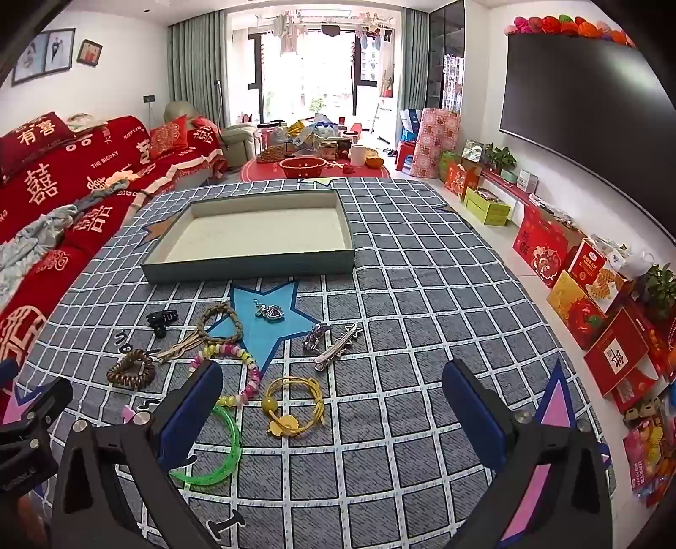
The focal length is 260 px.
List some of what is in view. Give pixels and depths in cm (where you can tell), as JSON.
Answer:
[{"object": "checked cloth", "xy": [422, 270], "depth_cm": 33.6}, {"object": "box", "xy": [253, 263], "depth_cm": 30.0}, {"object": "yellow cord bracelet", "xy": [295, 400]}]

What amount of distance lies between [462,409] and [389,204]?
1.563 feet

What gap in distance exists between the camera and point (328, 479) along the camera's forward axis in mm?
150

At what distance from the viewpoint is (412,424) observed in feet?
0.599

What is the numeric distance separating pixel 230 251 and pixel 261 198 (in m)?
0.149

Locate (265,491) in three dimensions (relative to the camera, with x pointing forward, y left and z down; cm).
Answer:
(14.0, 4.6, 14.5)

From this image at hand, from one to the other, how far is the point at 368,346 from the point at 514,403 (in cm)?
16.0

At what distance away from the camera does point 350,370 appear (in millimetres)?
224

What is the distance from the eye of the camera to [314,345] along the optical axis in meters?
0.241

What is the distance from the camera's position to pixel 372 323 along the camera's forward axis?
10.47 inches

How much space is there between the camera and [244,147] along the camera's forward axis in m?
2.269

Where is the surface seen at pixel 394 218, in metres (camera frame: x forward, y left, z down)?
(0.451, -0.116, -0.128)

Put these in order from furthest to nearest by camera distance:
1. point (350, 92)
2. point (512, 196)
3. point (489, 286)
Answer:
point (350, 92) > point (512, 196) > point (489, 286)

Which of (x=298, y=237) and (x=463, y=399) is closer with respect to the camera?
(x=463, y=399)

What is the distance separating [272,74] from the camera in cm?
339.6

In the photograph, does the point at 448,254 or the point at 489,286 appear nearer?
the point at 489,286

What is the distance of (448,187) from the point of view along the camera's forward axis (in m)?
2.215

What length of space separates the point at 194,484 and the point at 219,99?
12.143ft
